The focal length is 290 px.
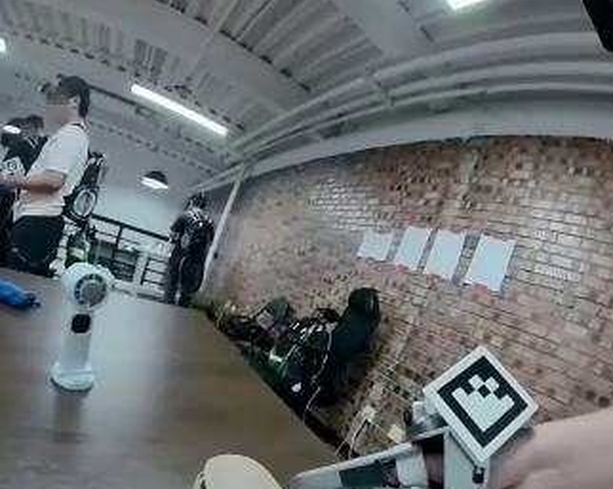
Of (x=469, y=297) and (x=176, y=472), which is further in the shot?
(x=469, y=297)

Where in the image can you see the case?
[231, 482]

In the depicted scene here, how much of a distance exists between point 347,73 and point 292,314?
7.629 feet

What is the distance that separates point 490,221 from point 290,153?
300.2 cm

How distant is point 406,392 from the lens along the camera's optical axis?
1370 mm

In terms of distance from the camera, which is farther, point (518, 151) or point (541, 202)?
point (518, 151)

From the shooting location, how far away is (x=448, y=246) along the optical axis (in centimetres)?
157.9

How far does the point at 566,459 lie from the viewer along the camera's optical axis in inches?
4.46

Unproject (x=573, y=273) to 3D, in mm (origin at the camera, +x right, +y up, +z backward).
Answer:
(1179, -40, -990)

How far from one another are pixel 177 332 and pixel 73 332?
430mm

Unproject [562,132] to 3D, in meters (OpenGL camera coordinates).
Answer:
(1.366, 0.741, -1.302)

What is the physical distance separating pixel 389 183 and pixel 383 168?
19.8cm

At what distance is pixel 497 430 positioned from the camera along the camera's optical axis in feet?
0.42

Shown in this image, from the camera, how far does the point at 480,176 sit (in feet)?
5.27

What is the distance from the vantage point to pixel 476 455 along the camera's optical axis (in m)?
0.12

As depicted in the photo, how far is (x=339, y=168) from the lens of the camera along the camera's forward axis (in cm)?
286.4

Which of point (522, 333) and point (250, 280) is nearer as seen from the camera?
point (522, 333)

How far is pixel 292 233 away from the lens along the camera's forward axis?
10.071ft
